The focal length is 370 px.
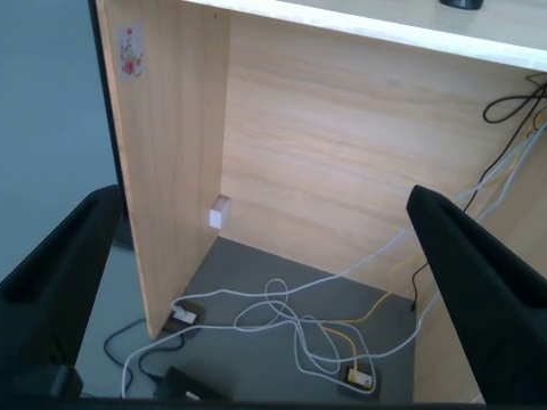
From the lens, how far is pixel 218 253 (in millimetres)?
1401

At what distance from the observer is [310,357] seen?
117.8 centimetres

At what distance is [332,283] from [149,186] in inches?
31.57

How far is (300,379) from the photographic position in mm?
1128

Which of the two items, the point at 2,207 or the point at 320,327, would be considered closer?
the point at 320,327

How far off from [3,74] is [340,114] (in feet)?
7.391

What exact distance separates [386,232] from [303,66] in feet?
1.910

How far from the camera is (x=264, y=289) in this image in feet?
4.335

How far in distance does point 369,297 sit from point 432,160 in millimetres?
542

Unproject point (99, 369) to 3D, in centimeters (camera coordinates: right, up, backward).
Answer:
(-50.6, -48.2, -105.8)

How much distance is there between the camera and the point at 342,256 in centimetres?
135.1

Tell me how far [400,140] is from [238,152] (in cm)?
47.3

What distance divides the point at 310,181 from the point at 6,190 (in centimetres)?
132.9

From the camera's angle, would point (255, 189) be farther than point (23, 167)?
No

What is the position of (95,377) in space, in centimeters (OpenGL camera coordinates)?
(-51.1, -49.7, -104.1)

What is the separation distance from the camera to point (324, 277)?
4.514 ft

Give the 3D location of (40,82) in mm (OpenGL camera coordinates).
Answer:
(-1399, 739, -2173)

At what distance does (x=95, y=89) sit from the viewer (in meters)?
2.138

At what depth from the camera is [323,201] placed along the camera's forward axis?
1.227 m

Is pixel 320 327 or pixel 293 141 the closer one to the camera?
pixel 293 141

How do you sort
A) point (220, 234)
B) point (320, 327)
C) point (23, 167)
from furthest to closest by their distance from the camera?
1. point (23, 167)
2. point (220, 234)
3. point (320, 327)

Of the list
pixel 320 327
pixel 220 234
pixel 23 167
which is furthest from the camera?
pixel 23 167

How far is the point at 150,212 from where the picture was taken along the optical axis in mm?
856
